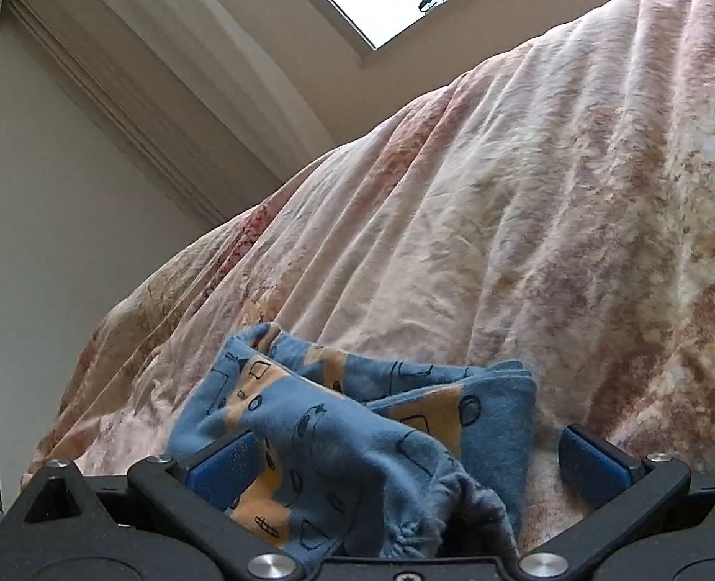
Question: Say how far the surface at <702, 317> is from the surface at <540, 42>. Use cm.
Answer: ~27 cm

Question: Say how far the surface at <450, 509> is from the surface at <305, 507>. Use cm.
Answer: ~8 cm

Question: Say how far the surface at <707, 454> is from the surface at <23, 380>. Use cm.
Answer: ~216 cm

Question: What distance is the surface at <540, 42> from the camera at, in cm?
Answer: ~29 cm

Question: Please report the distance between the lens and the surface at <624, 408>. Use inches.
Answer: ~5 in

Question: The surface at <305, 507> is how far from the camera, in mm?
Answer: ~156 mm

